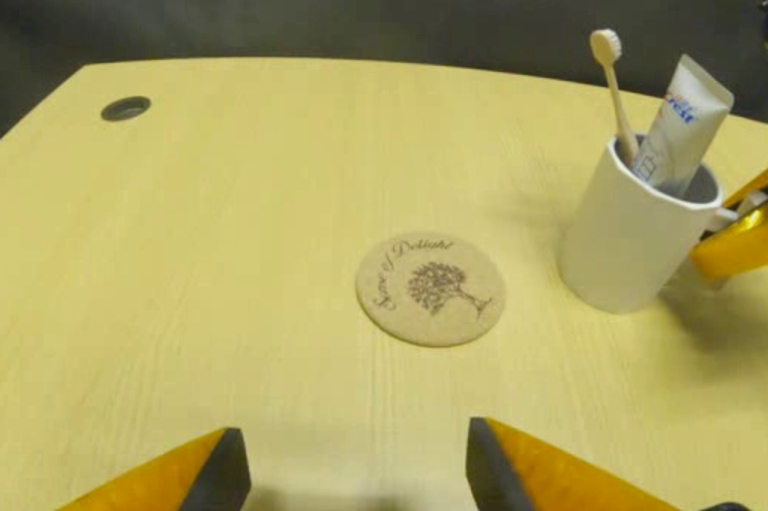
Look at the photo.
The toothpaste tube is fixed in place. Closer to the camera or farther from it: which way does the round coaster at pixel (x=425, y=276) have to go to reach it?
A: farther B: closer
B
Would a person carrying the round coaster at pixel (x=425, y=276) over to the toothpaste tube have to move it toward the right or the left side of the photo?
A: right B: left
A
relative to the round coaster at pixel (x=425, y=276), is the white cup left or right in the picture?
A: right B: left
A
To get to the toothpaste tube, does the round coaster at pixel (x=425, y=276) need to travel up or down in the frame?
A: down B: up
B
Which way, up or down in the image, would the toothpaste tube have to slide to end up at the white cup?
A: down B: up
A
Does the width of the round coaster at pixel (x=425, y=276) fall short of 5cm?
A: Yes B: No
B
